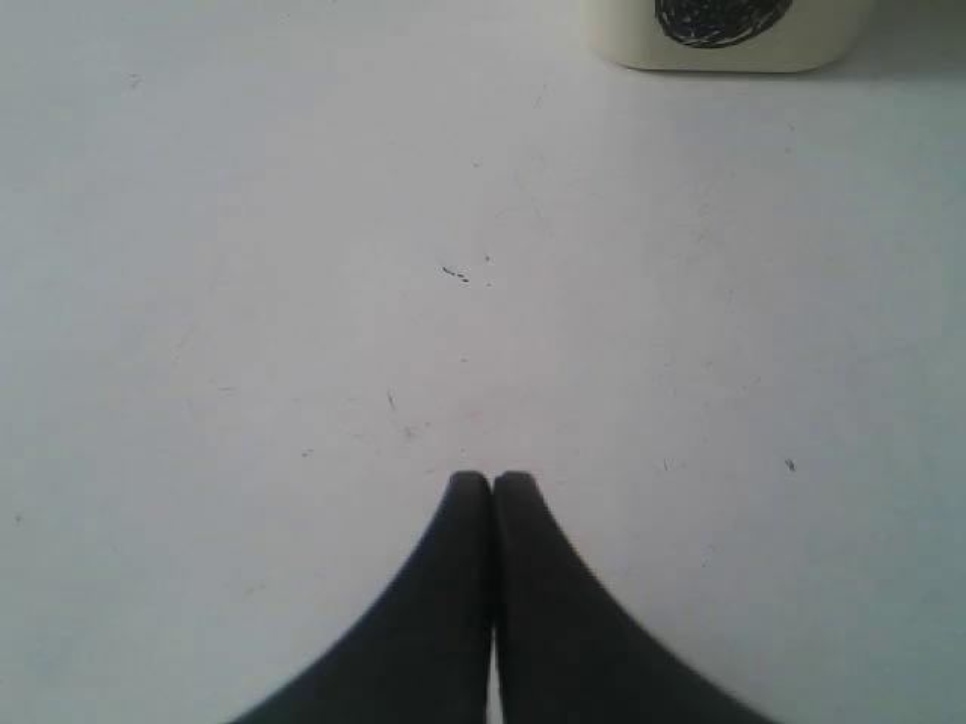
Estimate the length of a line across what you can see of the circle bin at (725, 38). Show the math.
Actual size: about 13.9 cm
Edge pixels: (590, 36), (858, 36)
Size in pixels = 858 - 590 = 268 px
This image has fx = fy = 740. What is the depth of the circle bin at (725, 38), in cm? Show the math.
Distance from the camera = focal length * actual size / size in pixels = 740 * 13.9 / 268 = 38.4 cm
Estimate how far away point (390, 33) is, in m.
0.474
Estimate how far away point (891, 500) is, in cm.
23.8
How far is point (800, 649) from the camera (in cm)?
20.9
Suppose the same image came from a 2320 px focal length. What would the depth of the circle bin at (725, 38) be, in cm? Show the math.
Distance from the camera = focal length * actual size / size in pixels = 2320 * 13.9 / 268 = 120.3 cm
